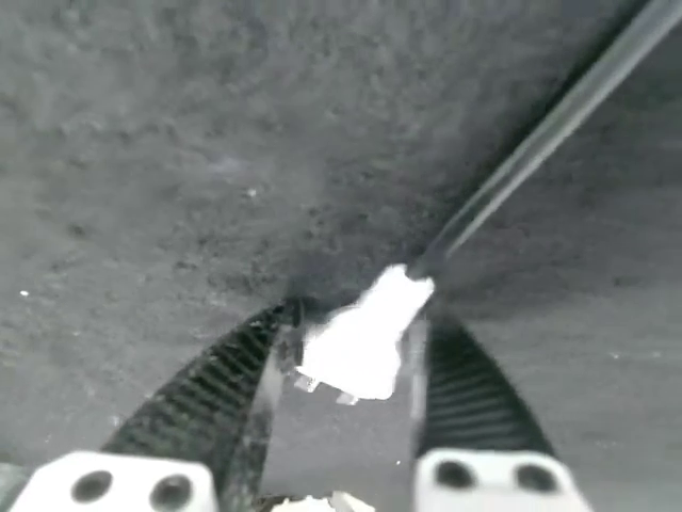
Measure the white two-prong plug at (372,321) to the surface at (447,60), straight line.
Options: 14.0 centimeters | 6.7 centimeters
6.7 centimeters
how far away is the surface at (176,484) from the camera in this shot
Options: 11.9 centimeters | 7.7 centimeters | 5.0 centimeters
7.7 centimeters
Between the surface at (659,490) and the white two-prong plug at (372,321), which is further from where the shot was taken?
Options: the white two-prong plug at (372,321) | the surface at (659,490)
the surface at (659,490)
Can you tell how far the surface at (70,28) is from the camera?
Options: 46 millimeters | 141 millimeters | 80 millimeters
80 millimeters
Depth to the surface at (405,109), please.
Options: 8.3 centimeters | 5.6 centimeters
8.3 centimeters
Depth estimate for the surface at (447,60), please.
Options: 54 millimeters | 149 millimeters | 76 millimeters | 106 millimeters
76 millimeters
